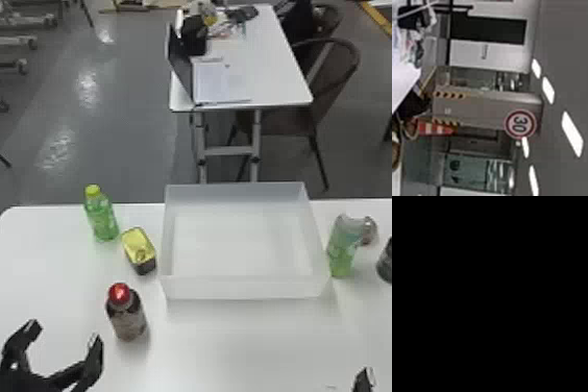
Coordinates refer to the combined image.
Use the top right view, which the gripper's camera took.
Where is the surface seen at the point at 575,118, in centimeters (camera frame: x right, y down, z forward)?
(130.5, 30.4, 580.5)

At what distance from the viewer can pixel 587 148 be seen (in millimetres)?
5219

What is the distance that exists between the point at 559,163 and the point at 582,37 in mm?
2213

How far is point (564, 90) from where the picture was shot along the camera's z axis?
6550 mm

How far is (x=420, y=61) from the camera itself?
2.35 meters

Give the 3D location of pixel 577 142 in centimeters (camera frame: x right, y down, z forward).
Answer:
(128.2, 65.9, 562.7)

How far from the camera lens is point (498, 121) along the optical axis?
8398 millimetres

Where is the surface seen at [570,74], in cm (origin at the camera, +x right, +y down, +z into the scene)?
(134.1, -40.9, 625.7)

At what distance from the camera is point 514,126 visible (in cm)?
532.1

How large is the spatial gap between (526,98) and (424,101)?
20.280 ft

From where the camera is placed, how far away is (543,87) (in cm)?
831.3

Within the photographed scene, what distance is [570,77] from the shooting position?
245.69 inches

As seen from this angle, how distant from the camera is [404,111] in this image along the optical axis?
221.2 centimetres

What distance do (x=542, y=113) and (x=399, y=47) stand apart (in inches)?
270.55

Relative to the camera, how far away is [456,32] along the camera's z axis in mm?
9140
